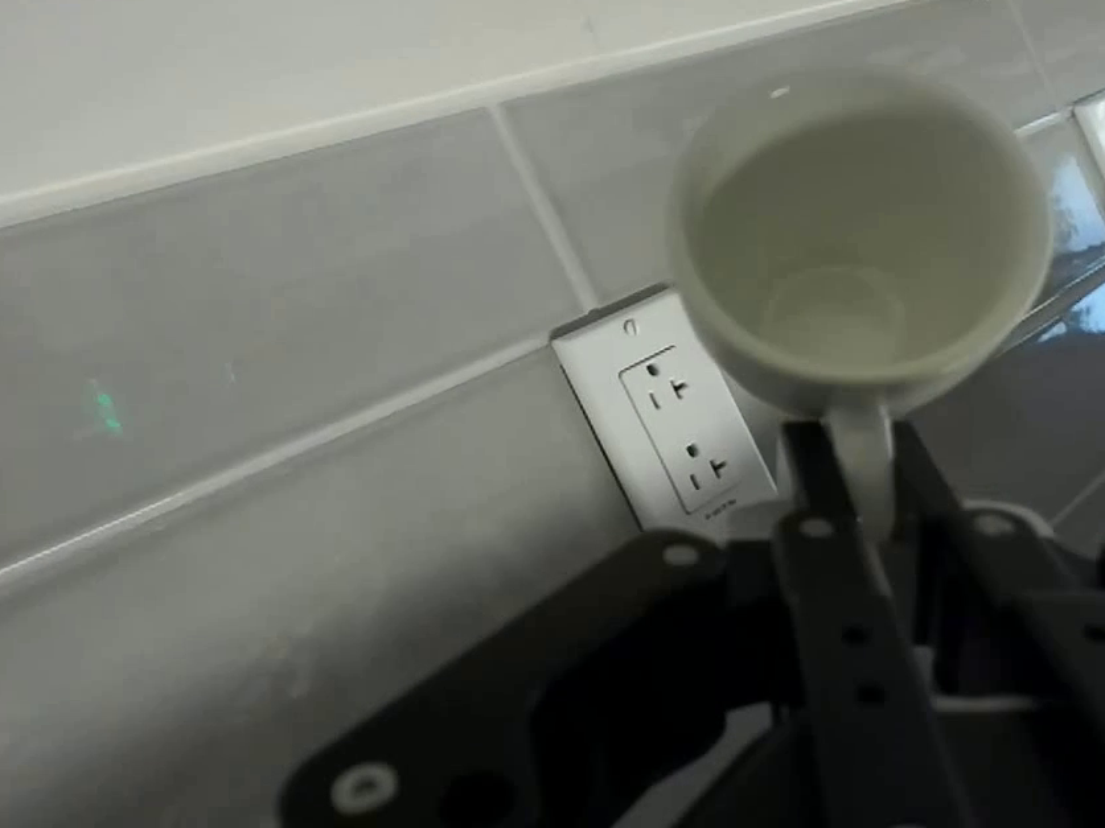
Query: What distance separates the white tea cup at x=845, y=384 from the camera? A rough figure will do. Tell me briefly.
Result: Along the camera's viewing axis, the white tea cup at x=845, y=384 is 15 cm out.
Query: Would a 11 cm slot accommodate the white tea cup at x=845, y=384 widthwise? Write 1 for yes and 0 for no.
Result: 1
